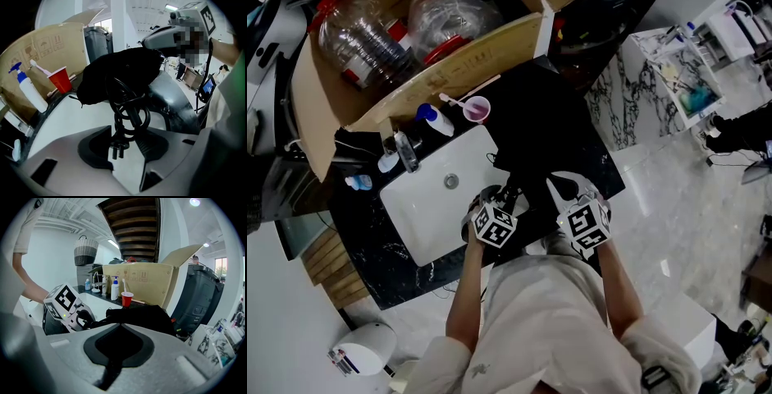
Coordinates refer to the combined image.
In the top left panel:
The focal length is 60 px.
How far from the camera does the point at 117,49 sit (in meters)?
0.965

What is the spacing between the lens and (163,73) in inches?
9.59

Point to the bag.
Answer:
(114,72)

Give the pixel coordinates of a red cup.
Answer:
(60, 78)

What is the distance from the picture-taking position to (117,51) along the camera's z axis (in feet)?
3.269

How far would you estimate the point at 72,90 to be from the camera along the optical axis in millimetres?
163

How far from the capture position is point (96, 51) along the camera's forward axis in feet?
2.109

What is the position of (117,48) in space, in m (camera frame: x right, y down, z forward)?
(-0.118, -0.998, 0.955)

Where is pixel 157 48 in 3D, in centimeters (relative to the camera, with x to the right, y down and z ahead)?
(6.7, -9.7, 8.3)

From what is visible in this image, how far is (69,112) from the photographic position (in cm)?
12.2

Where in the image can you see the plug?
(117, 147)

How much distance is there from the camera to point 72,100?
0.491ft

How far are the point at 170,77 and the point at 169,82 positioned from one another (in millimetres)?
57

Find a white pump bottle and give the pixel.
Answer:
[28, 92]

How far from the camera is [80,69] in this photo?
29.0 centimetres

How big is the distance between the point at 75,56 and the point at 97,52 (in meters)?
0.616
